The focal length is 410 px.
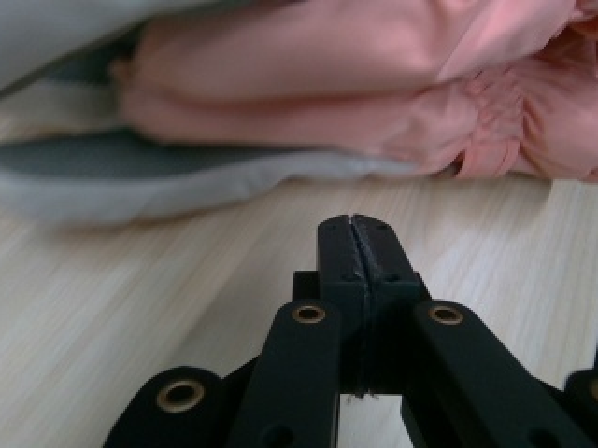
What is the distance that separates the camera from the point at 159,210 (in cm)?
11.9

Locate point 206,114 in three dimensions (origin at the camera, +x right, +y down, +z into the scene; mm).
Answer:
(-25, -29, 110)

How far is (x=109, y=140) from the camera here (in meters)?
0.113

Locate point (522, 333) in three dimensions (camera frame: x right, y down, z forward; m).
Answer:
(0.080, 0.039, 0.142)

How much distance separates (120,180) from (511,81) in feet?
0.405

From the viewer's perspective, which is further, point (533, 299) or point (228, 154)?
point (533, 299)

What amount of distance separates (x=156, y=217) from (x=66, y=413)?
0.200ft

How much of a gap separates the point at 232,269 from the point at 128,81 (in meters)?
0.063

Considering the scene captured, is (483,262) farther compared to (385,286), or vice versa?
(483,262)

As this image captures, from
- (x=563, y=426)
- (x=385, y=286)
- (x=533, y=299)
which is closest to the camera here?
(x=563, y=426)

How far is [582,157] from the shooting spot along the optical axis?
0.430 feet

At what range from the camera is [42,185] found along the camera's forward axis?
0.333 ft

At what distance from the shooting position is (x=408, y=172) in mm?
137

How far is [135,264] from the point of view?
5.09 inches

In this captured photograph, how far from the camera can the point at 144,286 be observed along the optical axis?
5.01 inches

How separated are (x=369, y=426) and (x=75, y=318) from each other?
3.65 inches

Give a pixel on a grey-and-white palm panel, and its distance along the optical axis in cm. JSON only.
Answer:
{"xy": [172, 176], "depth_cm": 11.4}

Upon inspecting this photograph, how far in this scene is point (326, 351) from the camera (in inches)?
2.46
